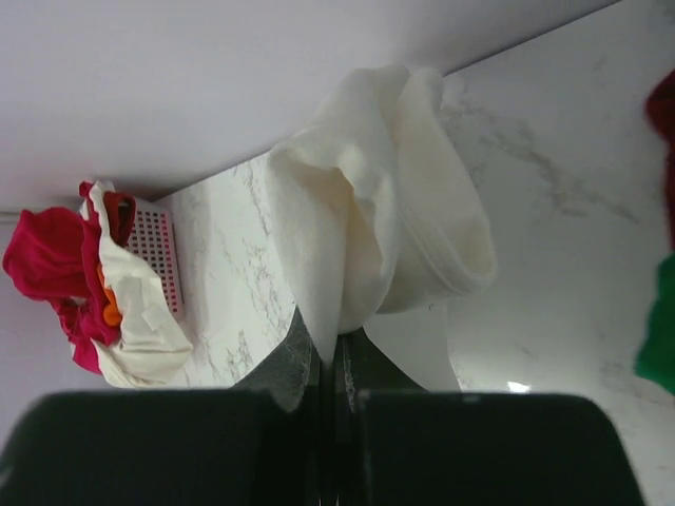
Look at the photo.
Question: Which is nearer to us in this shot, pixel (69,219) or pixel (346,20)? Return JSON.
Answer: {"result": "pixel (346,20)"}

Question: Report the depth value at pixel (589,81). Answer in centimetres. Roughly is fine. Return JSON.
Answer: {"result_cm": 26}

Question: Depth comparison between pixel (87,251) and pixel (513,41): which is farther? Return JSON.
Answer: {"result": "pixel (87,251)"}

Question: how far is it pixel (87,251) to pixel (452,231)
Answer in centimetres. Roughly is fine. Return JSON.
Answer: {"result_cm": 58}

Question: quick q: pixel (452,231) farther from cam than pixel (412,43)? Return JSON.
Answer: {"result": false}

